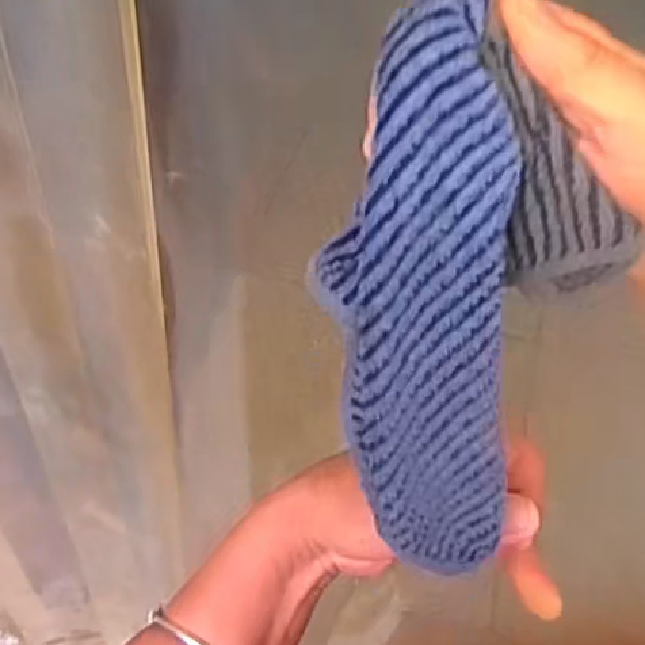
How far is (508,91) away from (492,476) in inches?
5.68

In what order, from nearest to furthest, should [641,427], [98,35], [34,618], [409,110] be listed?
[409,110]
[98,35]
[641,427]
[34,618]

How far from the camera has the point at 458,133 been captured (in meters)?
0.260

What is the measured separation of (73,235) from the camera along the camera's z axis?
61.6cm

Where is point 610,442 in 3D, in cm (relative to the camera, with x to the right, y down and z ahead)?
(24.8, 10.3, 76.0)

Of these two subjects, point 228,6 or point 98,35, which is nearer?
point 228,6

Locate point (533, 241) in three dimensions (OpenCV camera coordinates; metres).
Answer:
(0.072, -0.027, 0.298)

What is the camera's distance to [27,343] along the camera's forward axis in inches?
28.80

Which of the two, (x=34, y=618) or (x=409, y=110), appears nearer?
(x=409, y=110)

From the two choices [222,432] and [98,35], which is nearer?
[98,35]

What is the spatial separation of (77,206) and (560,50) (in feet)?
1.344

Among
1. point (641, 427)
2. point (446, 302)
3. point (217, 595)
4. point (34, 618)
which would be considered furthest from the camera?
point (34, 618)

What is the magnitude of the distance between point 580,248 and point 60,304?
485mm

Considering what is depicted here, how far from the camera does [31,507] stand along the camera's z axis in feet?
3.272

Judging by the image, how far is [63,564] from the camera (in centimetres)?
112.3

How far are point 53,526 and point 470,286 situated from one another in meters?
0.881

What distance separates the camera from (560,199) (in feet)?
0.931

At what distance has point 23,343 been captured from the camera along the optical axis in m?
0.734

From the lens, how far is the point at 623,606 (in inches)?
29.83

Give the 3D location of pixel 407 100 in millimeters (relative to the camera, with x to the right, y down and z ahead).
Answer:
(25, -65, 257)

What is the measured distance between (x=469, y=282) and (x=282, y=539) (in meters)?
0.186

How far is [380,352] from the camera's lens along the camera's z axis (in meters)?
0.294

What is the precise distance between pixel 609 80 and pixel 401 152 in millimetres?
65
